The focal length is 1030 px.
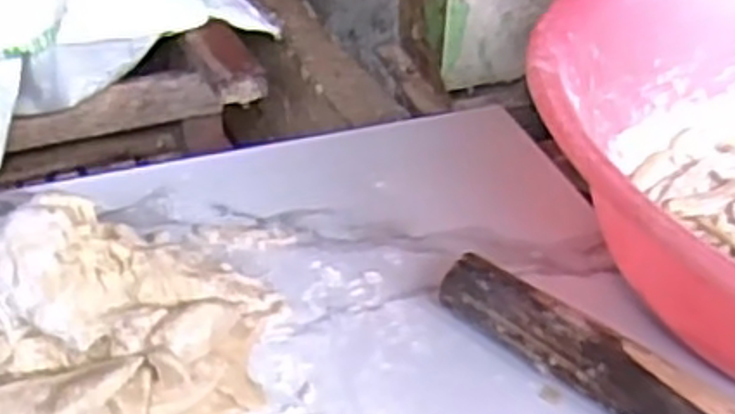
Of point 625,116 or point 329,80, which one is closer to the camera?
point 625,116

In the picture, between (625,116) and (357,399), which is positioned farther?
(625,116)

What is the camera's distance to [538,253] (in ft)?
2.031

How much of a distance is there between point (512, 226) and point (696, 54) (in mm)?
195

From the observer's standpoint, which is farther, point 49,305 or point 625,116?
point 625,116

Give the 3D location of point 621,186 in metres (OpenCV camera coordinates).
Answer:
(0.117, -0.010, 0.465)

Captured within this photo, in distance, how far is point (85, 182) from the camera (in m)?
0.677

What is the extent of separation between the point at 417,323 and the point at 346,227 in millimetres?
97

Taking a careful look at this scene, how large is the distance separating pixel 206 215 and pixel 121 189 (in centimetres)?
6.4

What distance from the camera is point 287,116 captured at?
135.4 centimetres

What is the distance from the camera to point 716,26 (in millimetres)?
700

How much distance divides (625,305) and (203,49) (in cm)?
65.5

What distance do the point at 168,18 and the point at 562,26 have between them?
2.166ft

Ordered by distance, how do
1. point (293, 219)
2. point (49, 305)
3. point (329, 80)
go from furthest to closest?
point (329, 80)
point (293, 219)
point (49, 305)

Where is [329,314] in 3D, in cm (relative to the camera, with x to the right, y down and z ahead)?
(-2.0, 5.9, 57.2)

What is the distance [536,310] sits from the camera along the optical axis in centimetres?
52.3

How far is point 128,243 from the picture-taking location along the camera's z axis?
53.8 cm

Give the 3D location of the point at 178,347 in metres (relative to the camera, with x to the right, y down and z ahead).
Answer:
(-0.089, 0.067, 0.501)

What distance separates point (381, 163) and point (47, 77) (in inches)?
21.68

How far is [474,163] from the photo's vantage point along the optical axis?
26.92 inches

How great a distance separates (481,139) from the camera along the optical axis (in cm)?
70.0

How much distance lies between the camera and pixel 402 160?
692mm

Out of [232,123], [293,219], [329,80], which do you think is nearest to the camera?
[293,219]
